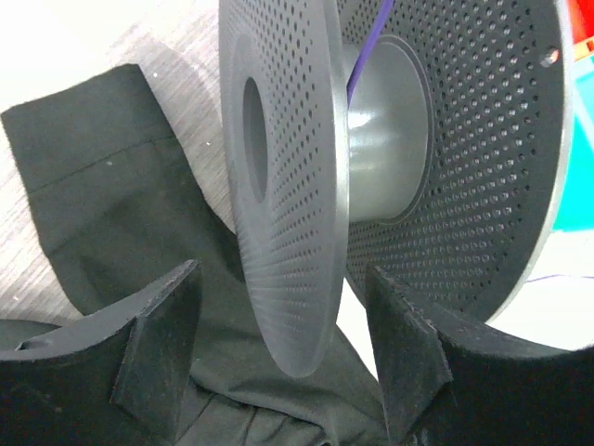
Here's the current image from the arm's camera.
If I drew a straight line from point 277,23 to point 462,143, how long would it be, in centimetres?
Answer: 7.2
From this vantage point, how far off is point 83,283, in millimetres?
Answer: 237
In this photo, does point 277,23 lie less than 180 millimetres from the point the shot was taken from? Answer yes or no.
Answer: yes
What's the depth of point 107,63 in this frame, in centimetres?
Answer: 26.1
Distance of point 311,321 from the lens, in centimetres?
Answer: 11.7
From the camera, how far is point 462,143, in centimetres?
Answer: 13.7
